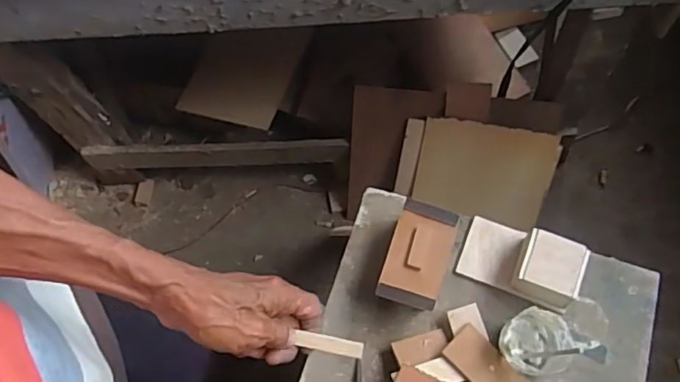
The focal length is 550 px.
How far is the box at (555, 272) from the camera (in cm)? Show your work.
Opposite edges: (518, 257), (582, 281)
Actual size ≈ 7.4 cm
Size in pixels = √((582 - 518)² + (281 - 257)²) = 68 px
Depth = focal length · actual size / size in pixels = 550 · 7.4 / 68 = 59.9 cm
